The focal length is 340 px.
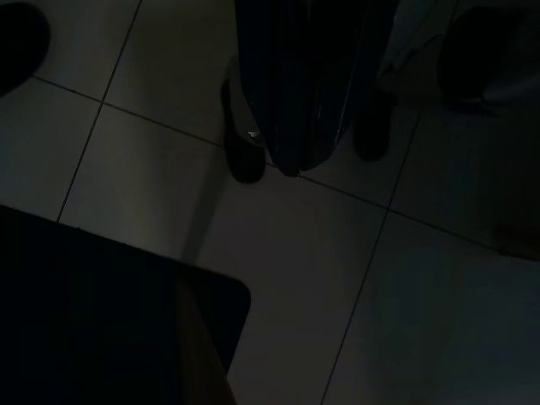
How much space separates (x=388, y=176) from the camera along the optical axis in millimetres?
679

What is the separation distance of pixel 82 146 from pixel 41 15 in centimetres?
24.6

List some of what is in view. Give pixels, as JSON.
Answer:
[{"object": "tiled floor", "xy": [338, 253]}]

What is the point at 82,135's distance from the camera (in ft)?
2.045

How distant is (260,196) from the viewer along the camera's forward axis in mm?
655

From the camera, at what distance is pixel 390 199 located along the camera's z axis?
0.679 meters

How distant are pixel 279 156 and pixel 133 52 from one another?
65.0 cm

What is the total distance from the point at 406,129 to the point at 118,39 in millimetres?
579

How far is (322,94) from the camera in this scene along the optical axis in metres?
0.074

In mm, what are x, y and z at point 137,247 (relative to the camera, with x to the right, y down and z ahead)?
(-250, 84, 633)

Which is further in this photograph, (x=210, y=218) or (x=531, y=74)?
(x=210, y=218)

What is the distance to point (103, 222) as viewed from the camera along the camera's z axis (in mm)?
629

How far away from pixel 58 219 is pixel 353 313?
597 millimetres

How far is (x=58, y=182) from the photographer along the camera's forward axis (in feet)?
2.041

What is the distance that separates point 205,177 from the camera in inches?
25.36

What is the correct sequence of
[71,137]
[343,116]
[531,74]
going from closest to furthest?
[343,116] → [531,74] → [71,137]

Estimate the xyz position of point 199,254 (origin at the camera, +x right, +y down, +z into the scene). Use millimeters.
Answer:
(-134, 100, 646)

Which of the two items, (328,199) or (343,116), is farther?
(328,199)
